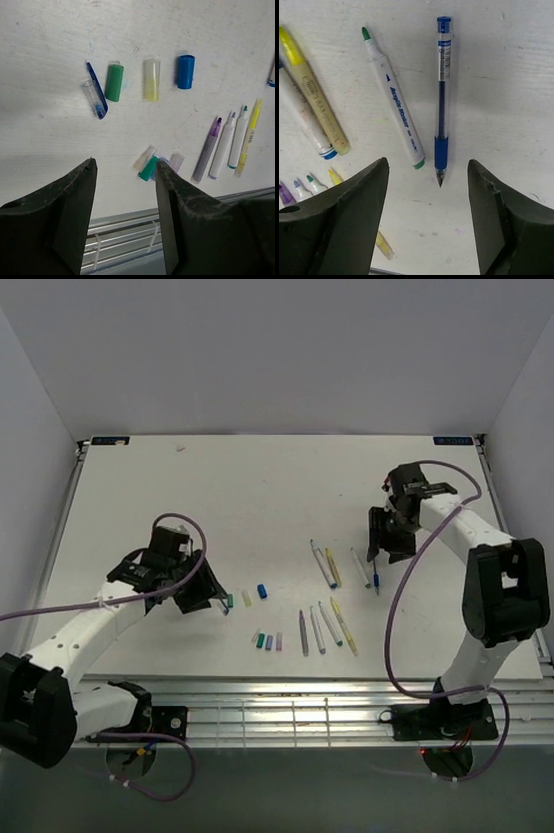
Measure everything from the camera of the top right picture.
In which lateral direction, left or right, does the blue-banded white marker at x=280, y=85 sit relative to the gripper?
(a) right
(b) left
b
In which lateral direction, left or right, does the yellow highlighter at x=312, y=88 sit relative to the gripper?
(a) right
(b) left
b
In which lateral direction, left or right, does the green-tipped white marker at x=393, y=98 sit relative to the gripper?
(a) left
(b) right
a
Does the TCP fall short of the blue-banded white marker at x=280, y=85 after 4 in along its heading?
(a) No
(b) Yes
a
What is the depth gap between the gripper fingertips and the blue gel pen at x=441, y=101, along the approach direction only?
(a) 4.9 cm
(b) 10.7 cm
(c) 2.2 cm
a
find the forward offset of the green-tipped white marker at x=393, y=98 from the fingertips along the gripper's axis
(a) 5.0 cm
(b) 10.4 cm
a
